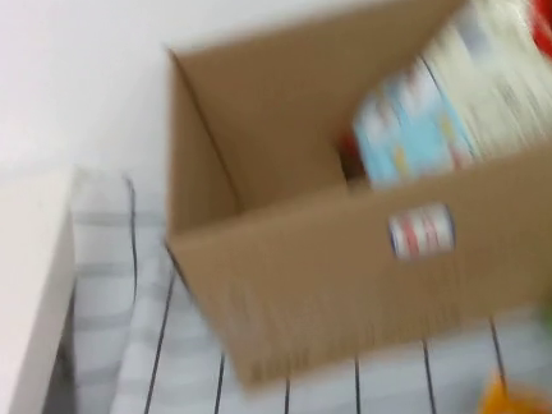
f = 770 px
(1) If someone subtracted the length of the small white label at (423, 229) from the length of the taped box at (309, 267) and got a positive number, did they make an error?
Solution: no
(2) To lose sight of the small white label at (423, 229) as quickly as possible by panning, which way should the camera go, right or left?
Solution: left
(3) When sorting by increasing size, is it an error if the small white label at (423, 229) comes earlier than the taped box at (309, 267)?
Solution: no
